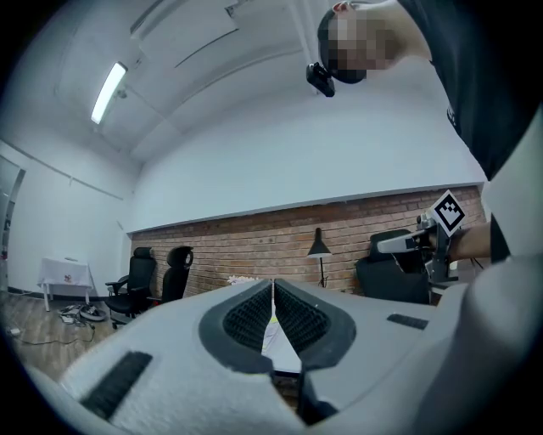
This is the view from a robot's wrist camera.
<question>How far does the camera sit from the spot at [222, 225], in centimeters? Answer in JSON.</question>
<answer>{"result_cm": 119.0}</answer>
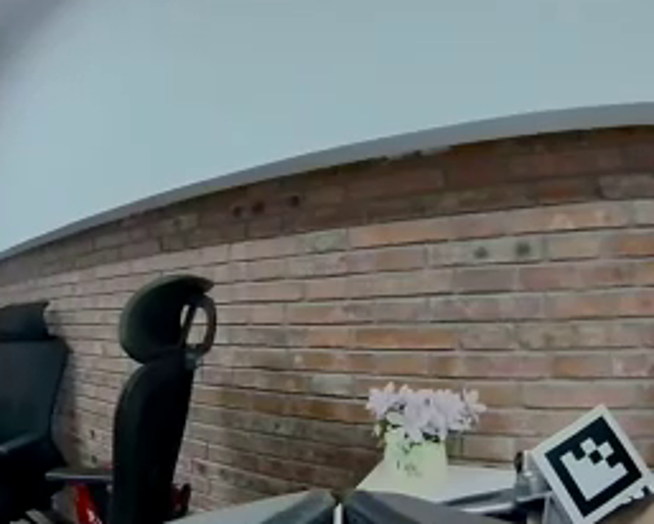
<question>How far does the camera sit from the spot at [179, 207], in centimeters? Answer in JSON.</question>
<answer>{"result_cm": 121.4}</answer>
